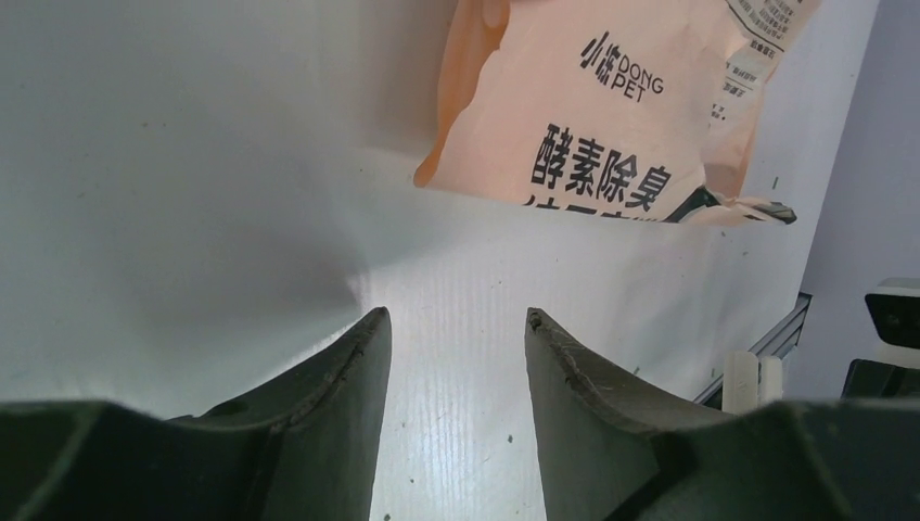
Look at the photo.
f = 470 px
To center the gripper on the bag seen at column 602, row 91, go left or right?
Looks like right.
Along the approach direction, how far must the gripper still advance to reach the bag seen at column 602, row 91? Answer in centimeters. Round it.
Approx. 8 cm.
